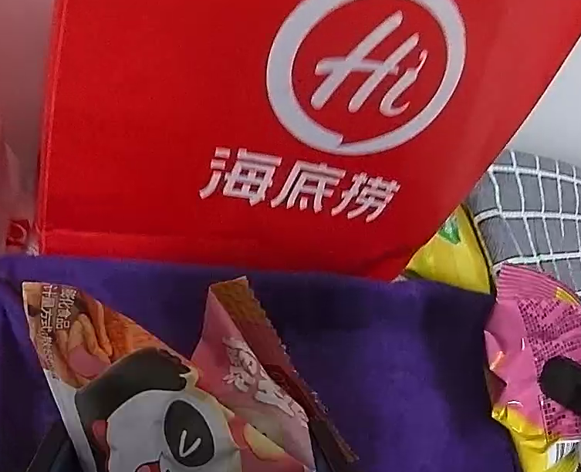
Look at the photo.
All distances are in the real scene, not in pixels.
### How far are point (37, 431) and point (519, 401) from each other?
21 cm

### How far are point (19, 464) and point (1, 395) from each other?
3 cm

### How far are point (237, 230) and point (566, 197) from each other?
39 cm

